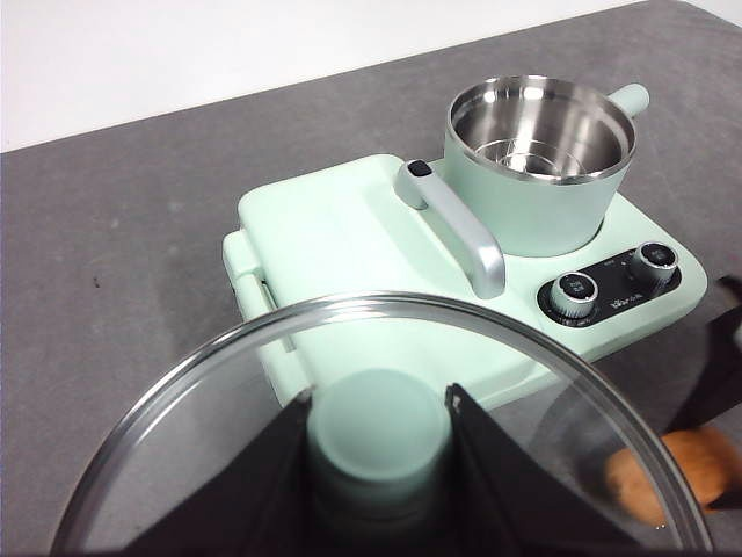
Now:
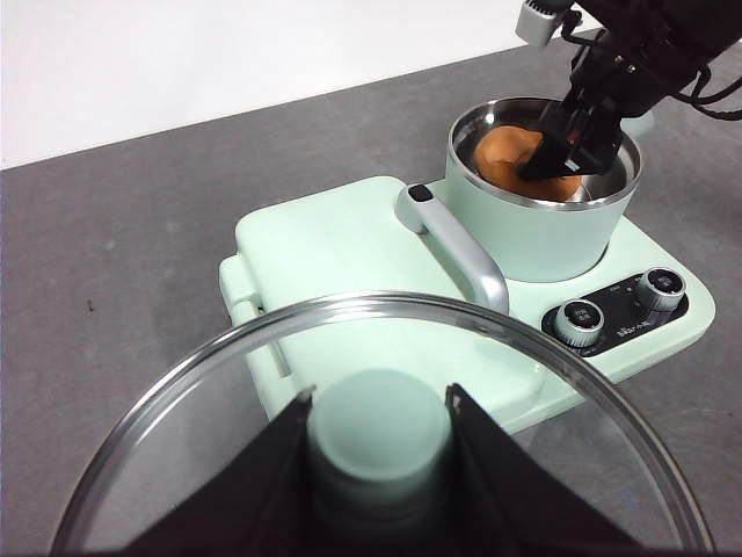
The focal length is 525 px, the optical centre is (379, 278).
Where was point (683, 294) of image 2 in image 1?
[675, 267]
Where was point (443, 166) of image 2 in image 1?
[442, 146]
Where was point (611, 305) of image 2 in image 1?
[605, 278]
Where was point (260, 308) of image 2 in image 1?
[263, 281]
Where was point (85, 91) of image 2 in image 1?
[87, 72]
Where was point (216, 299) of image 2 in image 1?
[219, 276]
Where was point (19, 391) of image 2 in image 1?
[28, 364]
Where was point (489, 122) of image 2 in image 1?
[488, 100]
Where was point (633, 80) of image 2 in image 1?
moved
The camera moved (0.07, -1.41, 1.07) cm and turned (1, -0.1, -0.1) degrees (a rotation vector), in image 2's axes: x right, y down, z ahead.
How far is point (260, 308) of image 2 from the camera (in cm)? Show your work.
Match in image 1: (263, 281)
Lens distortion: small
With the camera's turn undone = (263, 281) rotated by (-1, 0.1, 0.1) degrees = (264, 290)
Shift in y = 290 − 308 = -18 px
Pixels from centre = 290 − 278 = 12 px
Depth = (focal length × move down − pixels from centre × move ahead) / shift = (525 × (-1.41) − 12 × 1.07) / (-18) = (-740.25 − 12.84) / (-18) = -753.09 / (-18) = 41.8 cm
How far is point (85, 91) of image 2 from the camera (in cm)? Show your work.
Match in image 1: (87, 72)
Lens distortion: small
With the camera's turn undone = (87, 72) rotated by (-1, 0.1, 0.1) degrees = (90, 82)
Shift in y = 82 − 91 = -9 px, too small to triangulate
Estimated depth ≈ 62.8 cm
